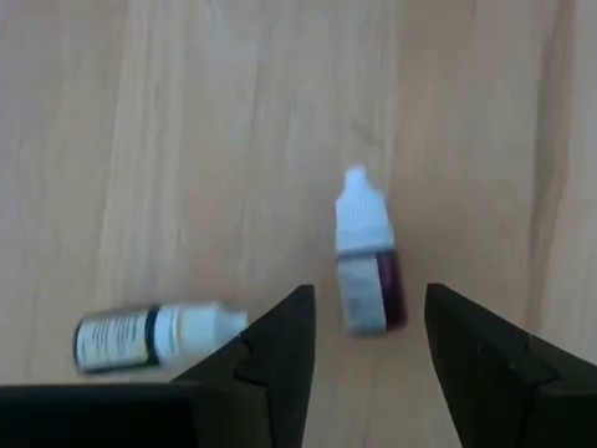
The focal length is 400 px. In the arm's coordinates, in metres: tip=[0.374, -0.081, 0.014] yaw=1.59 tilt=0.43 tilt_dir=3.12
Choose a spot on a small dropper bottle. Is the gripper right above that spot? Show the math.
Small dropper bottle: at (365, 269)
Going straight down, the gripper lands at: (367, 297)
Offset right in the picture ≈ -0.001 m
Offset up in the picture ≈ 0.007 m
Picture right, in the arm's axes = (cos(yaw), sin(yaw)) = (cos(1.59), sin(1.59)) = (-0.019, 1.000)
Picture up, in the arm's axes = (-sin(yaw), cos(yaw)) = (-1.000, -0.019)
Move = offset right × picture right + offset up × picture up = -0.001 × (-0.019, 1.000) + 0.007 × (-1.000, -0.019) = (-0.007, -0.001) m
New position = tip + move = (0.374, -0.081) + (-0.007, -0.001) = (0.367, -0.082) m
Distance to move = √((-0.007)² + (-0.001)²) = 0.007 m
Lined up (within 0.02 m)? 0.007 < 0.02, so yes
